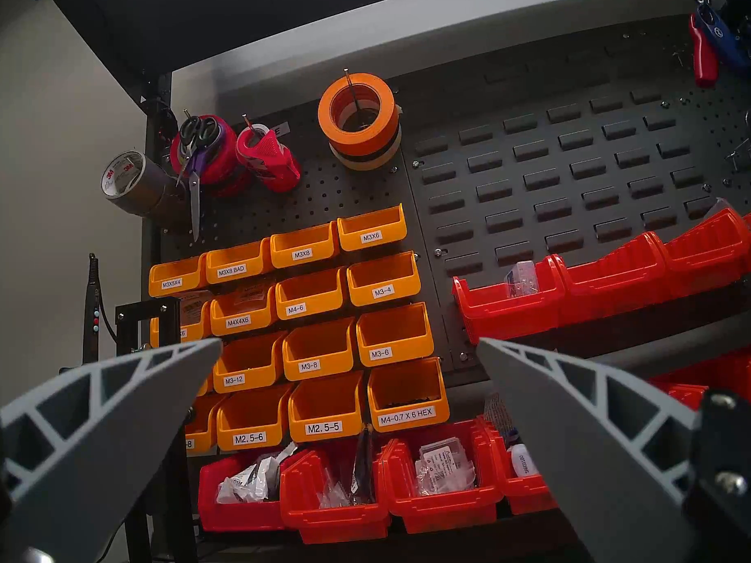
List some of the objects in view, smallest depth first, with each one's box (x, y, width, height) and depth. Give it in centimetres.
1. red plastic bin: [487, 425, 70, 90], 31.2 cm
2. red plastic bin: [378, 417, 125, 116], 34.6 cm
3. red plastic bin: [659, 209, 90, 89], 35.2 cm
4. red plastic bin: [550, 233, 117, 92], 36.7 cm
5. red plastic bin: [198, 447, 97, 85], 38.6 cm
6. red plastic bin: [280, 437, 111, 107], 38.7 cm
7. red plastic bin: [453, 256, 113, 88], 39.2 cm
8. clear plastic bag: [319, 467, 31, 42], 40.1 cm
9. clear plastic bag: [415, 437, 61, 59], 41.4 cm
10. clear plastic bag: [506, 260, 33, 37], 41.8 cm
11. gray tape roll: [100, 151, 89, 78], 56.3 cm
12. scissors: [178, 110, 45, 132], 59.7 cm
13. orange tape roll: [318, 73, 83, 98], 60.9 cm

